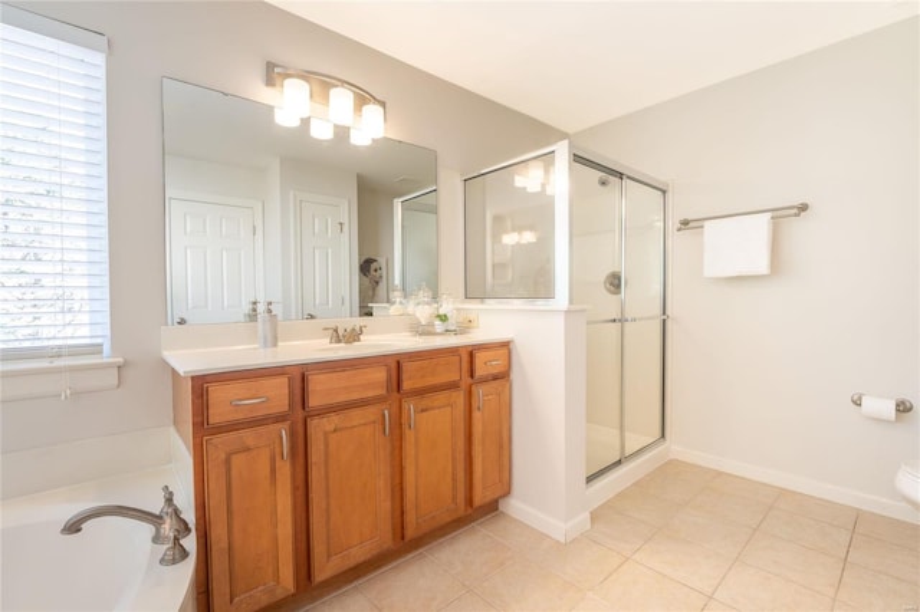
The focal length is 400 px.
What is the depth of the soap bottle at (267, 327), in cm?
172.0
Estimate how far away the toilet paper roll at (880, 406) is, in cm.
200.0
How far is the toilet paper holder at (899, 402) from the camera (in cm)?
196.7
